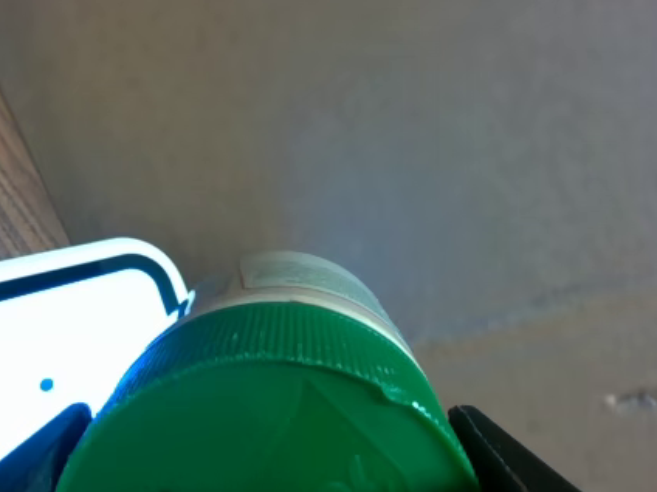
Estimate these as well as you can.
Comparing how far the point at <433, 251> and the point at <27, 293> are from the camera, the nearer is the point at <27, 293>.
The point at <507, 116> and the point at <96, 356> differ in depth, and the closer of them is the point at <96, 356>.
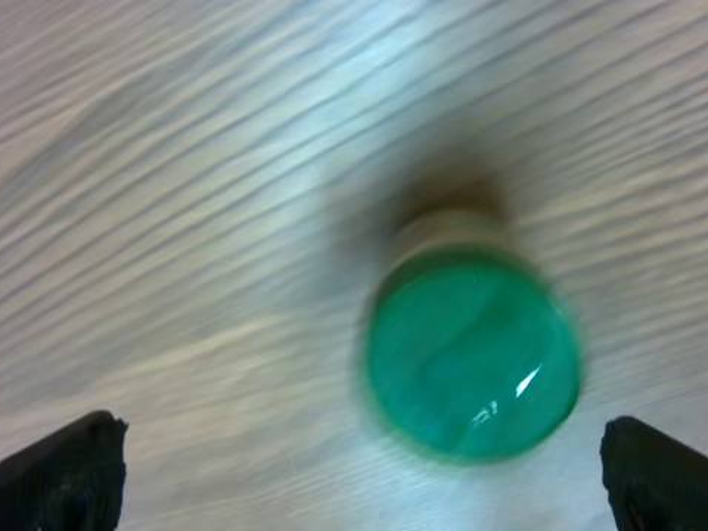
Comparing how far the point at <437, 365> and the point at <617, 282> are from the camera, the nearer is the point at <437, 365>.
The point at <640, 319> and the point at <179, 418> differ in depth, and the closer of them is the point at <640, 319>.
